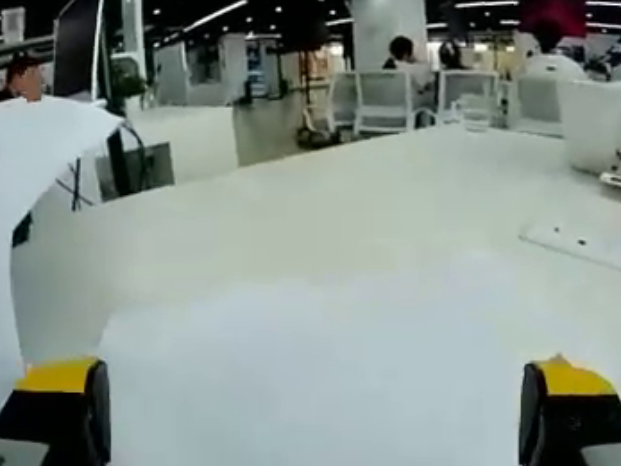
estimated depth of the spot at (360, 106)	294.1 centimetres.
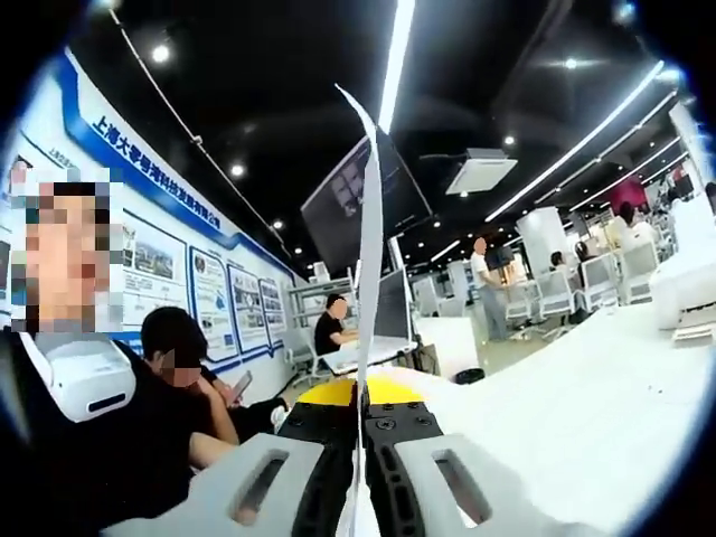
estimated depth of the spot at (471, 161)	250.0 centimetres.
